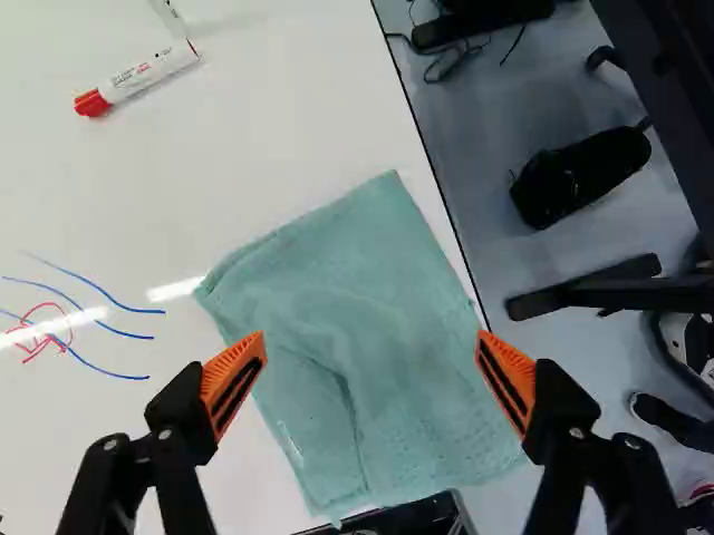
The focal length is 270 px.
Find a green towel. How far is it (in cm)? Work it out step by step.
Position in the image: (345, 333)
Endpoints: (291, 221), (436, 492)
Apparent size = √((436 - 291)² + (492 - 221)²) = 307 px
Physical size ≈ 24.9 cm
Depth = focal length × physical size / apparent size = 270 × 24.9 / 307 = 21.9 cm
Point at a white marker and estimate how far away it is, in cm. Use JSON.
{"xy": [145, 75], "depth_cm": 23.3}
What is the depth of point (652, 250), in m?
1.017
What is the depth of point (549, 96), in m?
1.071
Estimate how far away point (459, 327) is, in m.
0.218
